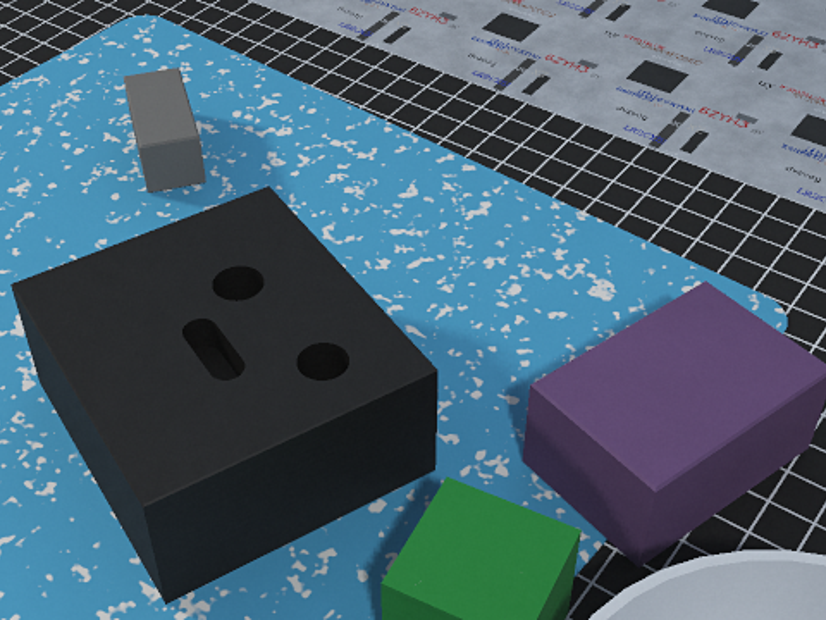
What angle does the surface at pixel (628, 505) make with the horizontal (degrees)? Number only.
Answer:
90
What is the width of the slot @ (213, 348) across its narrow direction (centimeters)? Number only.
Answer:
1.0
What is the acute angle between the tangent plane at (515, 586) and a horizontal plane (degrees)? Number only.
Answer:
0
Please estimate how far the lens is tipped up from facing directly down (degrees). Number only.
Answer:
47
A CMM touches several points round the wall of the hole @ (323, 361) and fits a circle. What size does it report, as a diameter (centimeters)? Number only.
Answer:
1.5
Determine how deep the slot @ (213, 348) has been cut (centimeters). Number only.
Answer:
1.2
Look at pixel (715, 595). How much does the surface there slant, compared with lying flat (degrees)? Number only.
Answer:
72
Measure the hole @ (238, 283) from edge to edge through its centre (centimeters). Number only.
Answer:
1.6
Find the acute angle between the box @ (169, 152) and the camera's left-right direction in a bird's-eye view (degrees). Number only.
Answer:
73
